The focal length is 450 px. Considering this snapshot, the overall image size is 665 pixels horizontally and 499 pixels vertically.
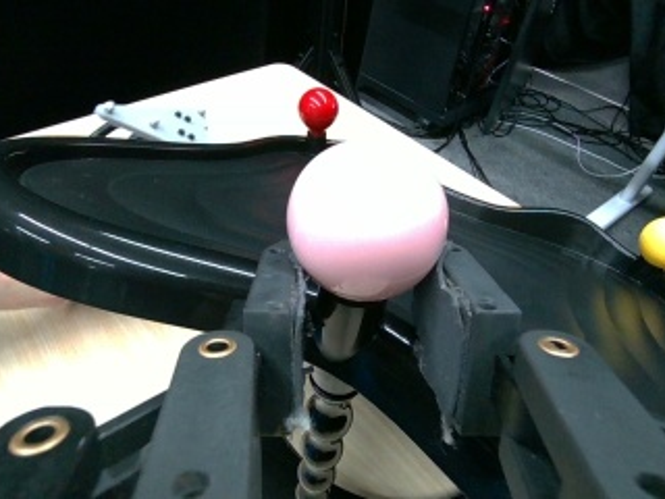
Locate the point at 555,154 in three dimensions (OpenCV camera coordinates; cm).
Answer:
(86.9, -36.9, 177.4)

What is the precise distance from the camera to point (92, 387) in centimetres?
31.7

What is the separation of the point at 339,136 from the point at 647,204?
1499 millimetres

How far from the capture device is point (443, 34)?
153.4 centimetres

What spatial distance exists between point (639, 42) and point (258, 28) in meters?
1.388

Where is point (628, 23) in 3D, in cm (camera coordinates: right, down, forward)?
(113.2, -86.3, 174.2)

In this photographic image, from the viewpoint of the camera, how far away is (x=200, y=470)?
0.047 meters

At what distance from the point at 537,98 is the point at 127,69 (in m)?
1.723

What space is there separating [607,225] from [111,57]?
5.155 feet

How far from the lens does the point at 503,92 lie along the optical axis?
1577mm

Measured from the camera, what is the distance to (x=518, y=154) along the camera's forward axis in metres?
1.752

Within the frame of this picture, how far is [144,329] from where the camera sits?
354 mm

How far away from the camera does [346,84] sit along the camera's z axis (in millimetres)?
1586

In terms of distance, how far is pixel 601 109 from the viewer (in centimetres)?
198.3

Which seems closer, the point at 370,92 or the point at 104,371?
the point at 104,371

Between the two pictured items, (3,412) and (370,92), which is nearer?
(3,412)

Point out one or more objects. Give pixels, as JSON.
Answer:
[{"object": "pink ball", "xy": [366, 219]}]

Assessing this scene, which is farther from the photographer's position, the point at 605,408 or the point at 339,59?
the point at 339,59
